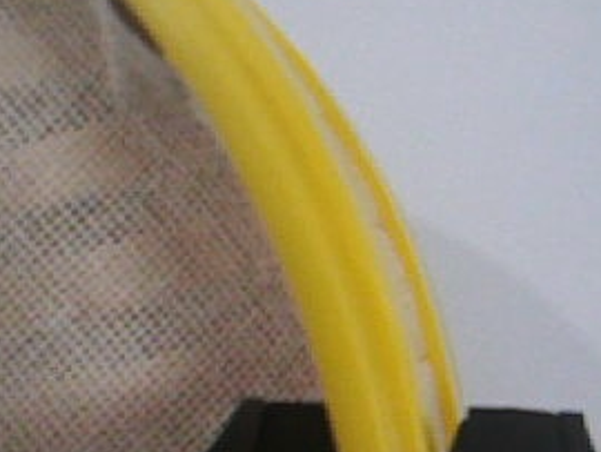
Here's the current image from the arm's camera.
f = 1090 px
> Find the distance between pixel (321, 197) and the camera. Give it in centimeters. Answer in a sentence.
The distance between the lens and pixel (321, 197) is 9.7 centimeters.
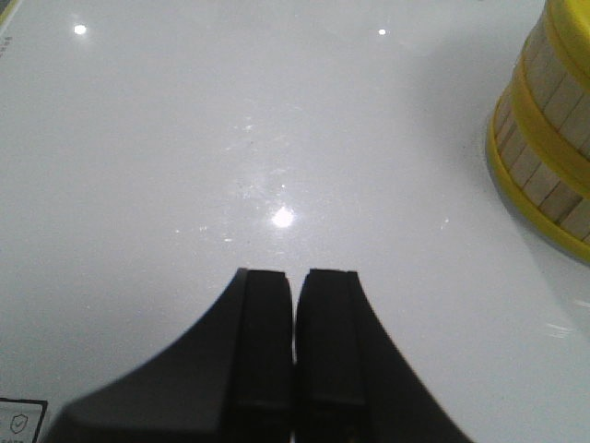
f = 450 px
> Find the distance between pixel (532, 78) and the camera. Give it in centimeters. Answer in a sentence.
The distance between the lens and pixel (532, 78) is 31.2 centimeters.
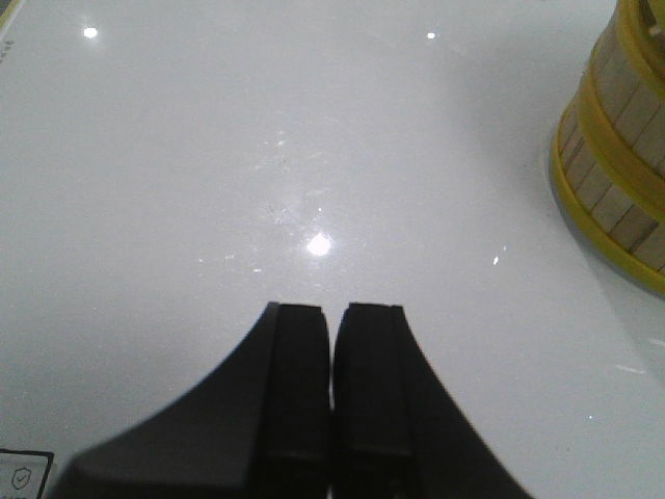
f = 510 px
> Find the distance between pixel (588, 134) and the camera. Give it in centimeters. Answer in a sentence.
The distance between the lens and pixel (588, 134) is 32.5 centimeters.
